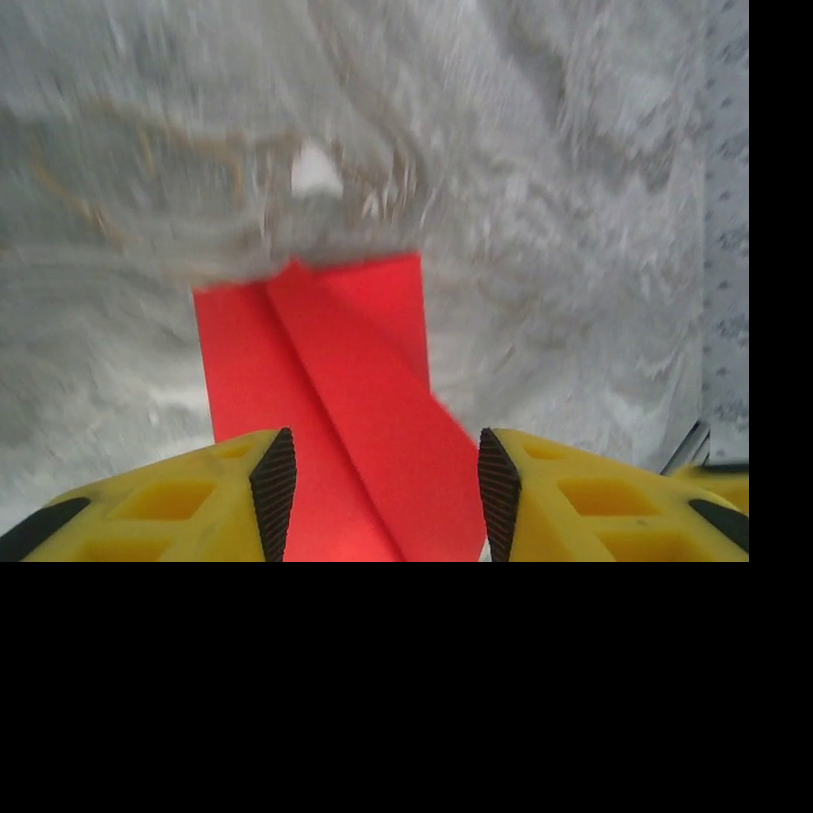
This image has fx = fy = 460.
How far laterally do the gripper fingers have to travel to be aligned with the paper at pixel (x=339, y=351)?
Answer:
0.016 m to the left
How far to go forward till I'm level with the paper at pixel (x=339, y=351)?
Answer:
approximately 0.065 m
